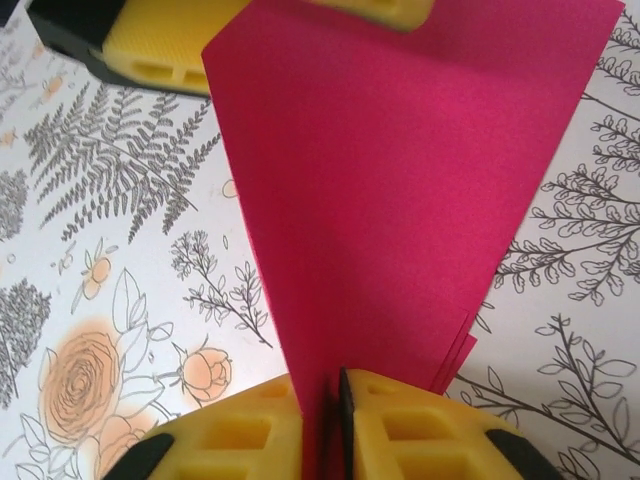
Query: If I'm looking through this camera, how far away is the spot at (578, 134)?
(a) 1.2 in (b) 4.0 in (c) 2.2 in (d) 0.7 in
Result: (b)
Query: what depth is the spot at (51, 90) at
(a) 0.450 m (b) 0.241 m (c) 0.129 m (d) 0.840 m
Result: (b)
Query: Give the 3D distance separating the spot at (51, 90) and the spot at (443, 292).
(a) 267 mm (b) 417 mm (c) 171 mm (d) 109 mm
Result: (a)
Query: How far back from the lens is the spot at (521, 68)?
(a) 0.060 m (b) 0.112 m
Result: (b)
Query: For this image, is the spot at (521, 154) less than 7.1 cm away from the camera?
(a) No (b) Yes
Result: (a)
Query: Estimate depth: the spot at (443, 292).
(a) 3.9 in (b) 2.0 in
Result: (a)
